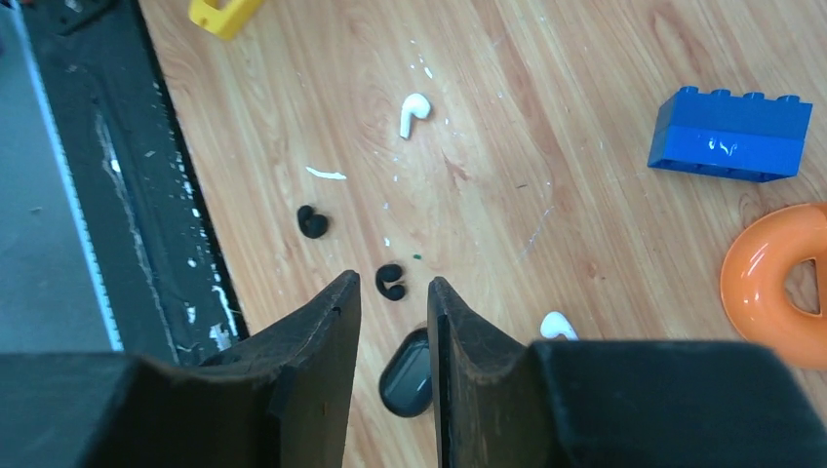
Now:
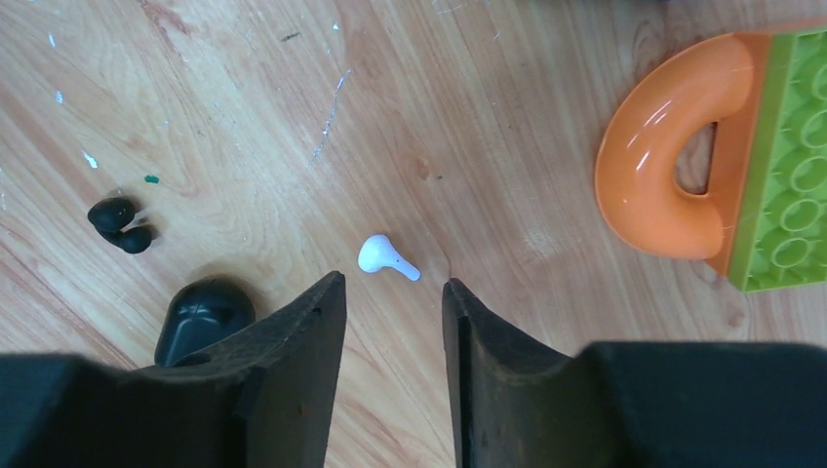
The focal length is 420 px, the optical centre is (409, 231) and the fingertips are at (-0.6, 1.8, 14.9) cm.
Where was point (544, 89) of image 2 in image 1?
[678, 228]
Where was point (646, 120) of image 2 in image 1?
[754, 250]
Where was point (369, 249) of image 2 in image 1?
[549, 321]
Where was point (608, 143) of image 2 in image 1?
[727, 266]
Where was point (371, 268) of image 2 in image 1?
[548, 335]
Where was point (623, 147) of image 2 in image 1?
[739, 267]
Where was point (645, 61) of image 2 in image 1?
[748, 216]
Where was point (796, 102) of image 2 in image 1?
out of view
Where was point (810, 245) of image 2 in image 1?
out of view
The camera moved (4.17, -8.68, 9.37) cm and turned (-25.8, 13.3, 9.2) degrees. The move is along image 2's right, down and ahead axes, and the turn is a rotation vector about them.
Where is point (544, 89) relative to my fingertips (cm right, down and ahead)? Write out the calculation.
Same point in image 1: (678, 228)
Lens distortion: small
With the camera's turn undone = (678, 228) rotated by (25.8, -13.3, -9.2) degrees = (561, -1)
Parallax in y = -1 − 89 = -90 px
Pixels from centre = -1 − 231 = -232 px
Depth = (focal length × move down − pixels from centre × move ahead) / parallax = (420 × (-8.68) − (-232) × 9.37) / (-90) = (-3645.6 − (-2173.84)) / (-90) = -1471.76 / (-90) = 16.4 cm
Right of the camera = (x − centre x) × depth / focal length = (544 − 409) × 16.4 / 420 = 5.3 cm
Down from the camera = (y − centre y) × depth / focal length = (89 − 231) × 16.4 / 420 = -5.5 cm
Offset = (right, down, depth) − fingertips = (5.3, -5.5, 16.4) − (-0.6, 1.8, 14.9) = (5.9, -7.3, 1.5) cm
Between the fingers? no
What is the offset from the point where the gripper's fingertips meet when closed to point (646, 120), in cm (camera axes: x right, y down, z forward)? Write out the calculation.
Same point in image 1: (754, 250)
Lens distortion: small
With the camera's turn undone = (754, 250) rotated by (25.8, -13.3, -9.2) degrees = (624, 15)
Parallax in y = 15 − 120 = -105 px
Pixels from centre = 15 − 231 = -216 px
Depth = (focal length × move down − pixels from centre × move ahead) / parallax = (420 × (-8.68) − (-216) × 9.37) / (-105) = (-3645.6 − (-2023.92)) / (-105) = -1621.68 / (-105) = 15.4 cm
Right of the camera = (x − centre x) × depth / focal length = (646 − 409) × 15.4 / 420 = 8.7 cm
Down from the camera = (y − centre y) × depth / focal length = (120 − 231) × 15.4 / 420 = -4.1 cm
Offset = (right, down, depth) − fingertips = (8.7, -4.1, 15.4) − (-0.6, 1.8, 14.9) = (9.3, -5.9, 0.5) cm
Between the fingers? no
